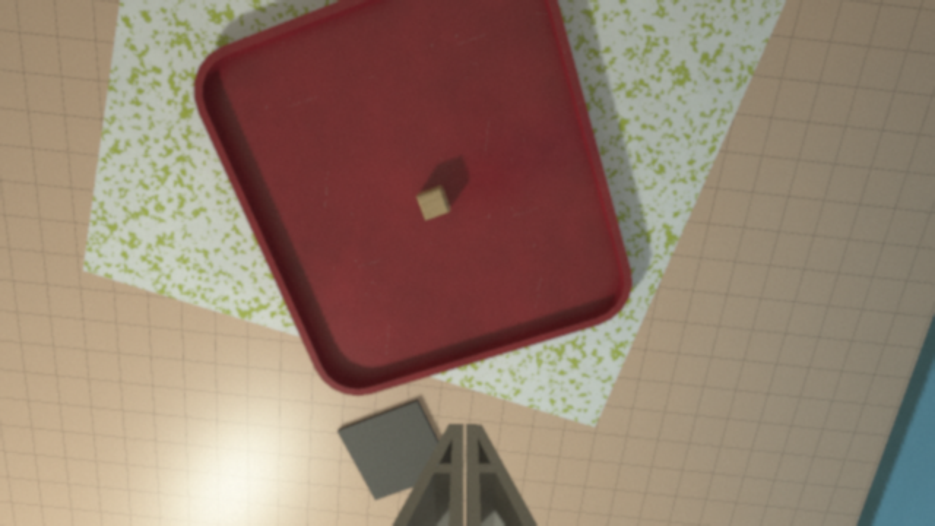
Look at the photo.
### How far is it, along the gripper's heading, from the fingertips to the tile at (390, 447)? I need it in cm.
Around 28.5 cm

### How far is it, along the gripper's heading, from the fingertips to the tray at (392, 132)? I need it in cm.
Around 29.2 cm

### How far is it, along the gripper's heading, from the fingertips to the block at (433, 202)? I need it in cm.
Around 27.0 cm

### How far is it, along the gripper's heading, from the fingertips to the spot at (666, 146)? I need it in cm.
Around 29.0 cm

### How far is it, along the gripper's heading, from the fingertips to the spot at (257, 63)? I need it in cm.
Around 29.6 cm

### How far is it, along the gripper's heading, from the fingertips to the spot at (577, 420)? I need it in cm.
Around 28.6 cm

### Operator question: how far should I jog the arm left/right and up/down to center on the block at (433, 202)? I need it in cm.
Left by 2.6 cm; up by 3.1 cm

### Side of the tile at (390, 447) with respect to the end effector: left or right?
Left

